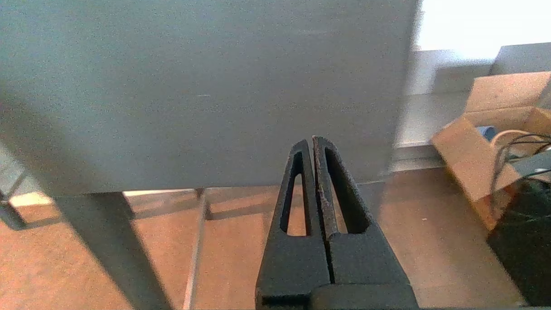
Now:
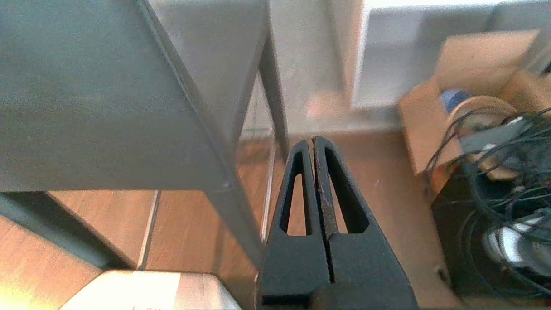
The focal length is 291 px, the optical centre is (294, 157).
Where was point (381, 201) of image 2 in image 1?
[434, 239]
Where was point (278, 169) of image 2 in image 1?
hidden
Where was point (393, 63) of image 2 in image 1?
[412, 112]
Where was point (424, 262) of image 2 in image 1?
[501, 298]
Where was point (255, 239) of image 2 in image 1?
hidden
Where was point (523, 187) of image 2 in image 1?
out of view
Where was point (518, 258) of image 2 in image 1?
out of view
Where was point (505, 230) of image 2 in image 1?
out of view
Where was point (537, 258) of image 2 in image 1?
out of view
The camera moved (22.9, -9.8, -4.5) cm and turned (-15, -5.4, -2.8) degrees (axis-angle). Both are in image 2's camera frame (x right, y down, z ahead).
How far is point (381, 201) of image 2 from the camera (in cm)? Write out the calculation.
Same point in image 1: (434, 239)
Lens distortion: small
Corrected for the turn = (434, 239) rotated by (15, 5.4, 2.8) degrees = (460, 170)
Shift in x = 460 - 381 = 79 px
Pixels from centre = 460 - 294 = 166 px
Depth = (focal length * move right - pixels from centre * move ahead) / shift = (291 * 22.9 - 166 * (-4.5)) / 79 = (6663.9 - (-747)) / 79 = 7410.9 / 79 = 93.8 cm
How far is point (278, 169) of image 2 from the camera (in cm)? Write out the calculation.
Same point in image 1: hidden, so can't triangulate
Estimated depth ≈ 102.0 cm
